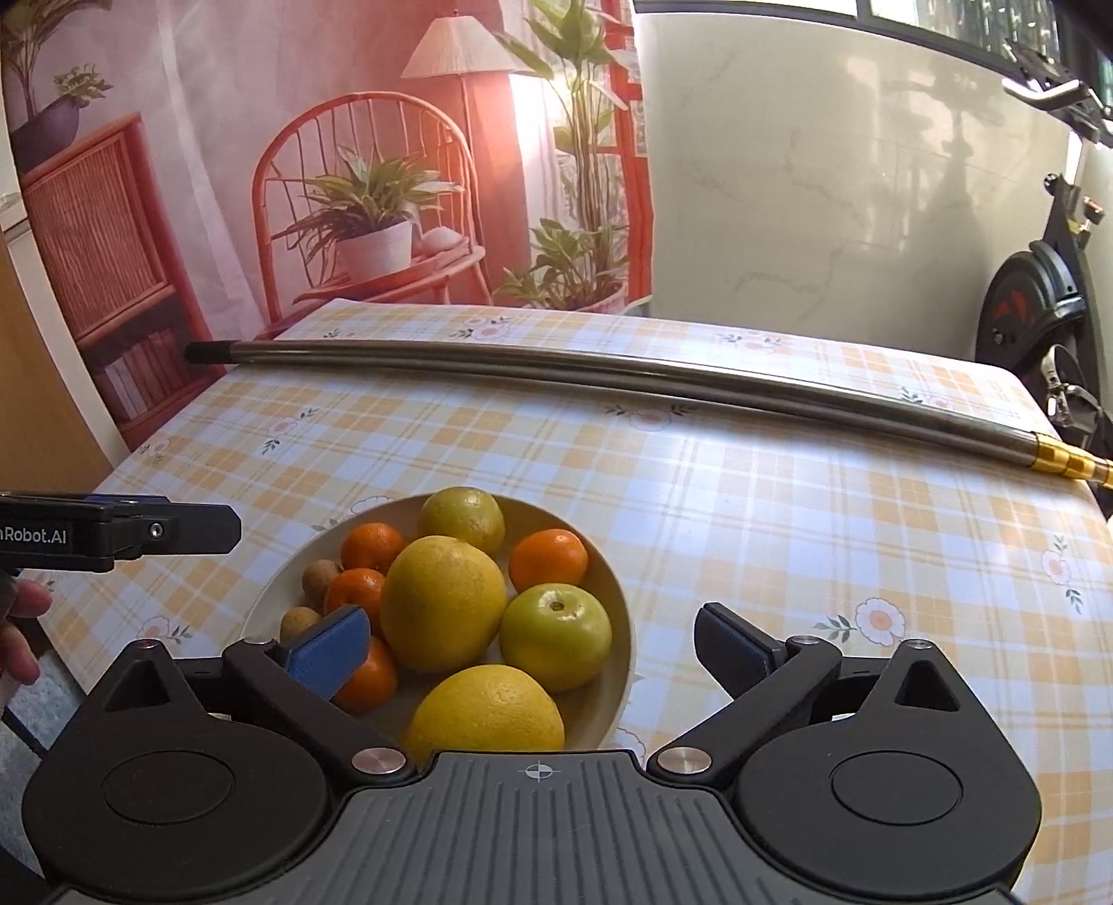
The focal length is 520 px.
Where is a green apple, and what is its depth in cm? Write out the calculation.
Position in the image: (554, 633)
Edge pixels: (510, 602), (602, 665)
Apparent span = √((602 − 510)² + (665 − 602)²) = 112 px
Real span ≈ 4.7 cm
Distance from the camera = focal length × real span / apparent span = 520 × 4.7 / 112 = 21.8 cm
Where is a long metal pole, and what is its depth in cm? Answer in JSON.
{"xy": [855, 410], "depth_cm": 32.7}
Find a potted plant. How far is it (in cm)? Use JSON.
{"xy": [365, 209], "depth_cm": 74.6}
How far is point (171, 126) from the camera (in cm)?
46.7
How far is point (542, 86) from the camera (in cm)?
80.2
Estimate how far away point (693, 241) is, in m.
1.26
